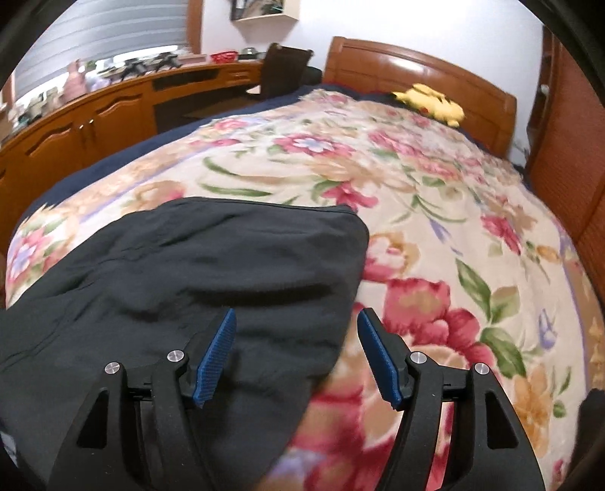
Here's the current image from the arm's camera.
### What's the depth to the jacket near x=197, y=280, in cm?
Depth: 15.0 centimeters.

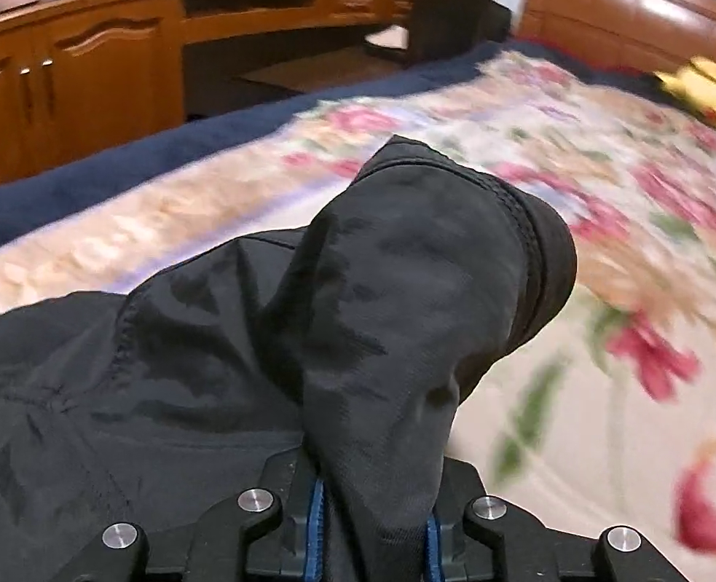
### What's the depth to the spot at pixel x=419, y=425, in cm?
Depth: 8.9 centimeters.

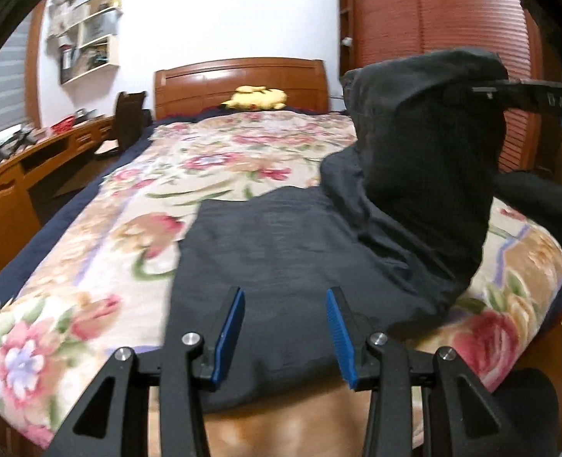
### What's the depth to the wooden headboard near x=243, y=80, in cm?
Depth: 165.6 centimeters.

